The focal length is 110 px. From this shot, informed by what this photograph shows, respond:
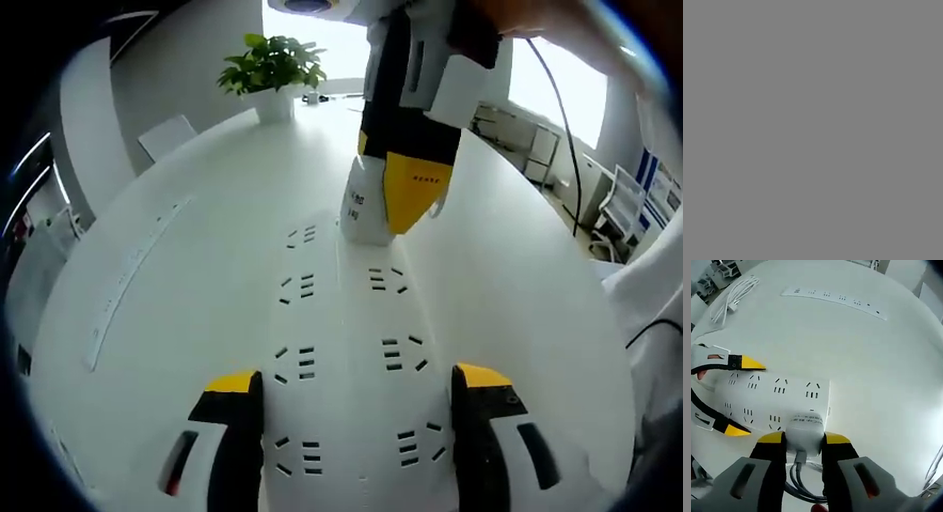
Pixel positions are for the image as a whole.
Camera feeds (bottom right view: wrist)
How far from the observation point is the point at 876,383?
0.18 meters

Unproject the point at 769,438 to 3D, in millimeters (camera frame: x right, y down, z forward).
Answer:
(-41, 47, 84)

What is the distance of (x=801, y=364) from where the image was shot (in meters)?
0.18

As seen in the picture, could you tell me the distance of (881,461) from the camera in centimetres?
15.9

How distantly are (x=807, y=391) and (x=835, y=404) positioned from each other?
2.16 inches

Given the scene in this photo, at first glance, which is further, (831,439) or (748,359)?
(748,359)

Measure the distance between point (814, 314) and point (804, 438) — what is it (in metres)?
0.23

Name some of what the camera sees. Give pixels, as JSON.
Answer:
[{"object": "coiled white cable", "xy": [734, 294]}]

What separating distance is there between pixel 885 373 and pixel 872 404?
66 mm

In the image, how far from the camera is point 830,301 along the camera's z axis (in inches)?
8.51

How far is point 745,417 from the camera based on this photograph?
0.461 ft

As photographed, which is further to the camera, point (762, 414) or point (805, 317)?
point (805, 317)

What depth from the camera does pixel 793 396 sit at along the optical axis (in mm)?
147

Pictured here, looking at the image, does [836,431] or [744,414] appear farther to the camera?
[836,431]

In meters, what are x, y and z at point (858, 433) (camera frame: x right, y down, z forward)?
(0.073, 0.081, 0.169)

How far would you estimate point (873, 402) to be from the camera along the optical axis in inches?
7.03

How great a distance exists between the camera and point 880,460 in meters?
0.16

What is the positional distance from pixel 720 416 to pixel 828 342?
0.740ft
